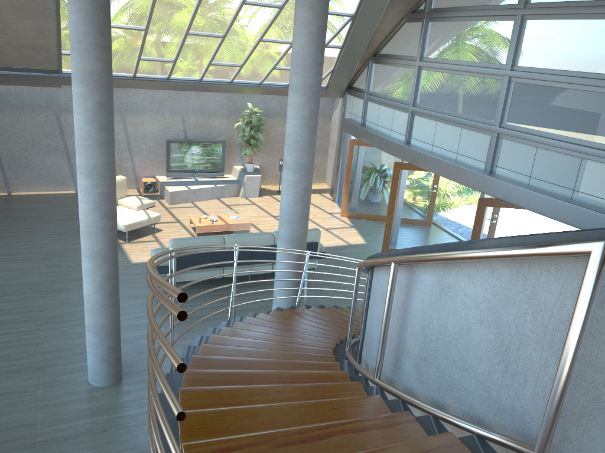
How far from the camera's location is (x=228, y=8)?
379 inches

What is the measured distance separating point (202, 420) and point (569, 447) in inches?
56.5

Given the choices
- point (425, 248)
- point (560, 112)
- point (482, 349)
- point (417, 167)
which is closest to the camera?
point (482, 349)

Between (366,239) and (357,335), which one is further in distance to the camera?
(366,239)

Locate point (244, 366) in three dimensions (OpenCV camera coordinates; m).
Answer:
(-0.37, 0.89, 3.33)

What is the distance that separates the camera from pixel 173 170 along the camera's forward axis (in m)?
13.9

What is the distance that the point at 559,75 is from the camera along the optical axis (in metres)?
7.36

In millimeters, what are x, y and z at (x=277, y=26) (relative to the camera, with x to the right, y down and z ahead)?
(-492, -4011, 10508)

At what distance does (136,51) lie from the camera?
35.4ft

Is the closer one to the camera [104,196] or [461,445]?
[461,445]

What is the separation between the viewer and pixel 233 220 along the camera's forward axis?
11.5 metres

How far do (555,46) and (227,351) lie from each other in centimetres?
655

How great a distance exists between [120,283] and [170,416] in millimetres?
6657

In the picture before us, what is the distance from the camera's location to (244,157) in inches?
590

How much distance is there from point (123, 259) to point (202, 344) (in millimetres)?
6438

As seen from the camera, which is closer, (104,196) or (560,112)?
(104,196)

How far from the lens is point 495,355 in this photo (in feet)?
6.72

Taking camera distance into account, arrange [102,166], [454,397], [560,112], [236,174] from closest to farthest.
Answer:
[454,397] < [102,166] < [560,112] < [236,174]

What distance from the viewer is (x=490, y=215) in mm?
8332

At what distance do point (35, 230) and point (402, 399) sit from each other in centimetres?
1004

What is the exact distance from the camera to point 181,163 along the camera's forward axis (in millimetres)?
13877

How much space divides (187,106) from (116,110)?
1.79 meters

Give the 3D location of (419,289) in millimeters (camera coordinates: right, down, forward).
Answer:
(589, 319, 2633)
